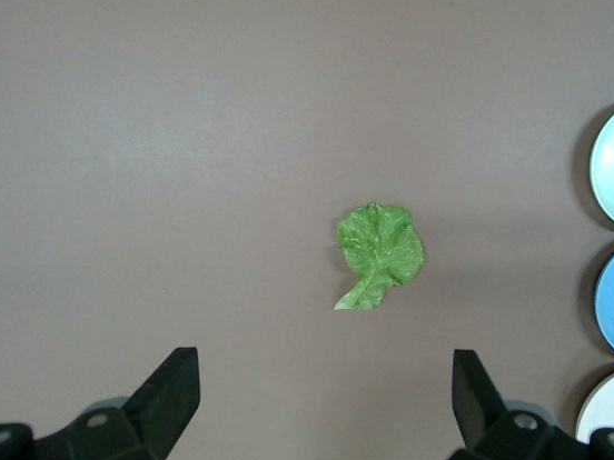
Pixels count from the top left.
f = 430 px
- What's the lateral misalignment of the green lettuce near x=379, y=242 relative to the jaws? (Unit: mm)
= right by 47
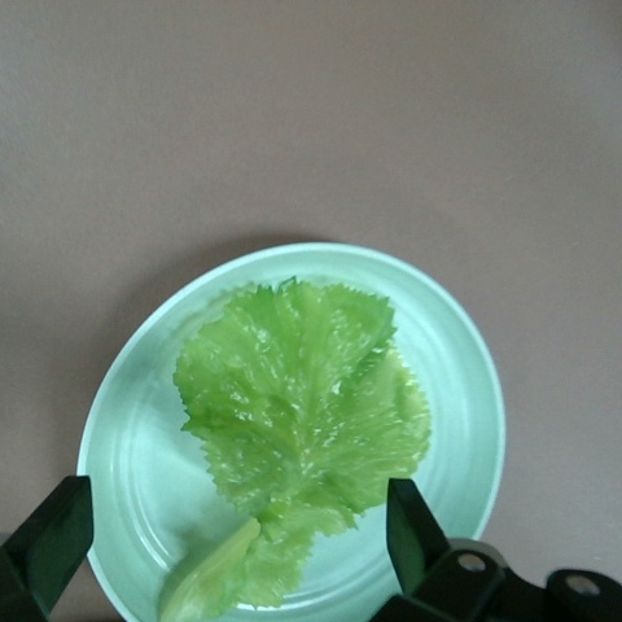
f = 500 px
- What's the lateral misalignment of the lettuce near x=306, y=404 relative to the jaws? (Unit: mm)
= right by 26
